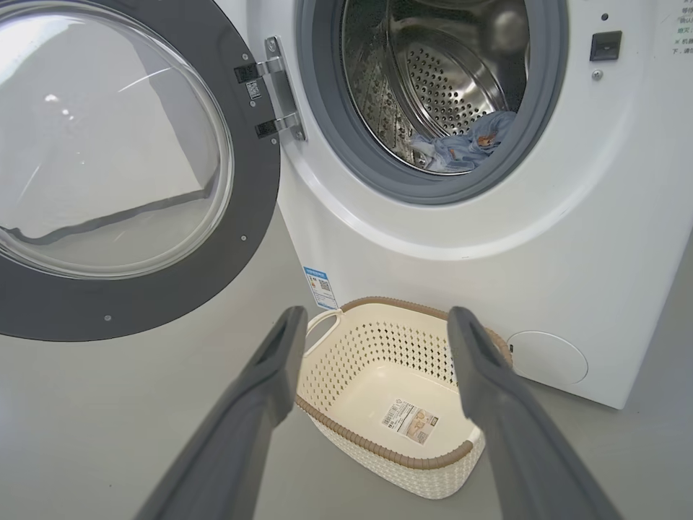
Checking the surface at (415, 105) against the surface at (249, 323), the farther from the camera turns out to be the surface at (249, 323).
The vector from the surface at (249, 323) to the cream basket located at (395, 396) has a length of 403 millimetres.
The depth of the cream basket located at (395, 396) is 566 millimetres.
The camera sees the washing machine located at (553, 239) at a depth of 373 millimetres.
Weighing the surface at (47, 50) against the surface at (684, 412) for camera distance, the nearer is the surface at (47, 50).
